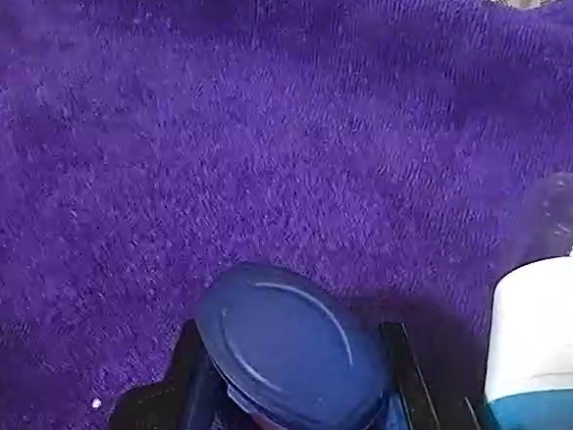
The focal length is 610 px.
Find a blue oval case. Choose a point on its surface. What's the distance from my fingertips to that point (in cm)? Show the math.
Where the fingertips would meet: at (302, 353), depth ≈ 12.9 cm
Blue oval case: at (300, 361), depth ≈ 9.3 cm
Ahead = object depth − fingertip depth = 9.3 − 12.9 = -3.6 cm
Right of the fingertips ≈ -0.1 cm
Down from the fingertips ≈ -0.9 cm
Straight-line distance = √(ahead² + right² + down²) = √((-3.6)² + (-0.1)² + (-0.9)²) = 3.7 cm
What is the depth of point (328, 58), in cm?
16.0
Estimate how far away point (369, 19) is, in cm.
15.1
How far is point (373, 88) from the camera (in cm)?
15.8
